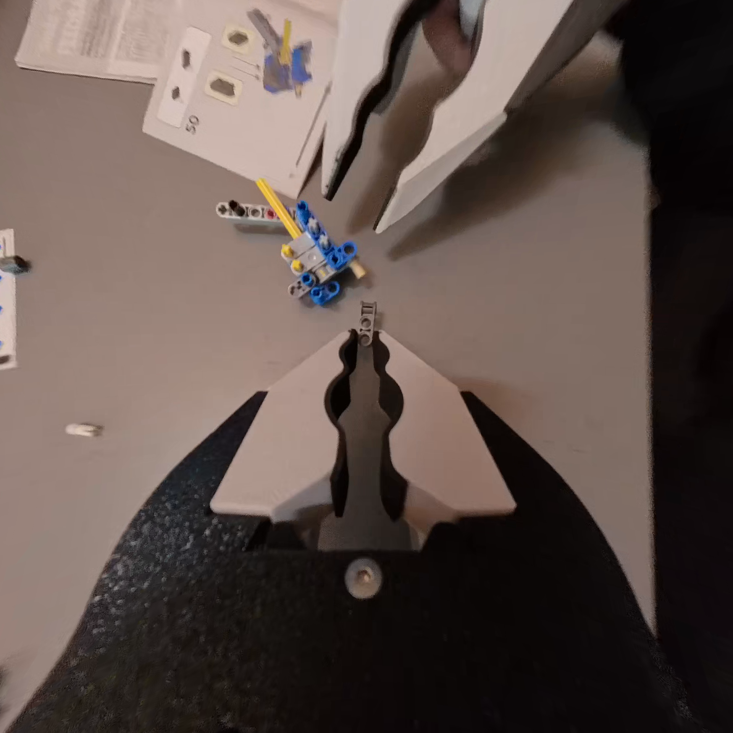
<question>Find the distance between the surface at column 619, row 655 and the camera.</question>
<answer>around 4.5 cm</answer>
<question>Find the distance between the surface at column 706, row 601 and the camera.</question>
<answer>around 14.4 cm</answer>
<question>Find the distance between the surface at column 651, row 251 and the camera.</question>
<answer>around 19.7 cm</answer>
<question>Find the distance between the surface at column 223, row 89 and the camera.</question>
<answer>around 18.0 cm</answer>
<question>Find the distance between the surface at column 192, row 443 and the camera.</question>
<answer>around 14.7 cm</answer>
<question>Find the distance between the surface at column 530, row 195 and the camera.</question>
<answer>around 19.1 cm</answer>
